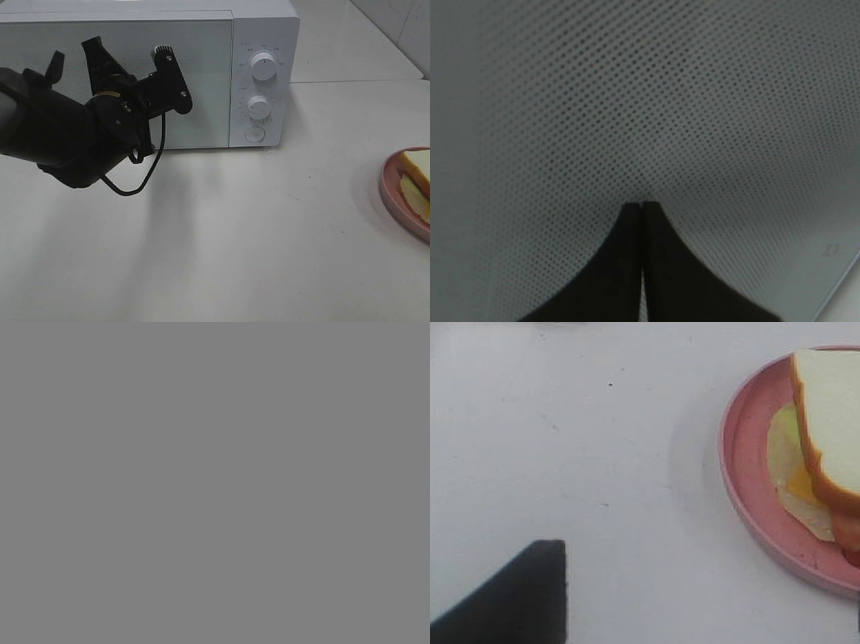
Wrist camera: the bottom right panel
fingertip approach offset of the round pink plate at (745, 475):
11.2 inches
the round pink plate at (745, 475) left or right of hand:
right
